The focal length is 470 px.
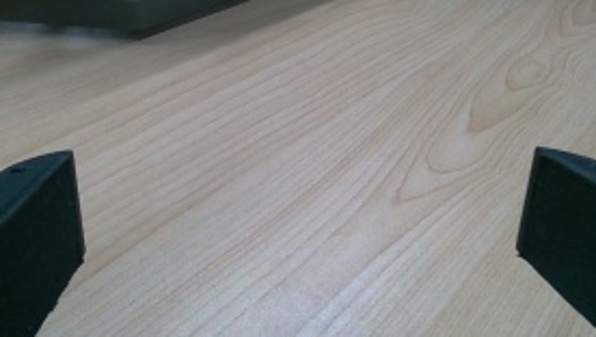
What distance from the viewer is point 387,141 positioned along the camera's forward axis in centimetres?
24.4

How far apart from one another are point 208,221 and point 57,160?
0.369ft

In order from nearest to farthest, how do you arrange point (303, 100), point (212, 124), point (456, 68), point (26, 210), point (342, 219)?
point (26, 210), point (342, 219), point (212, 124), point (303, 100), point (456, 68)

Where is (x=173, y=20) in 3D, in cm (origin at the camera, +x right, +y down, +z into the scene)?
(-8.2, -9.7, 29.6)

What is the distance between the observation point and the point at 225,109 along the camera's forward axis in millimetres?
248

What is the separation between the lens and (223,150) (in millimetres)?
224

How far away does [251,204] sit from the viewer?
7.92 inches

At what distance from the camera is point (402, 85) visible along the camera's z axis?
0.284 meters

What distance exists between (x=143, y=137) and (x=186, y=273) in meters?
0.082

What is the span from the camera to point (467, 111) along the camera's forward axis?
0.895 feet

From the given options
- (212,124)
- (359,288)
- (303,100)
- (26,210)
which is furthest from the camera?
(303,100)

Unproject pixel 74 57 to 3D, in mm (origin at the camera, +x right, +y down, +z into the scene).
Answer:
(-134, -67, 266)

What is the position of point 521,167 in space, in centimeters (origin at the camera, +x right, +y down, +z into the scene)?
(10.8, -0.1, 24.1)

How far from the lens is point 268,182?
0.212 meters

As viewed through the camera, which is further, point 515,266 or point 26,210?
point 515,266

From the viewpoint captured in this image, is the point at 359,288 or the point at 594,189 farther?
the point at 359,288

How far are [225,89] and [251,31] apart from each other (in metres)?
0.072

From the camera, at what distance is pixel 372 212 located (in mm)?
207

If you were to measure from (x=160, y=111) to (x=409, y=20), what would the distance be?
20.7 centimetres

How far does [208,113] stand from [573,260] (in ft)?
0.610

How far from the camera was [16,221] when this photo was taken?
0.222ft

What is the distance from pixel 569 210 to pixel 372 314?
9.5 cm
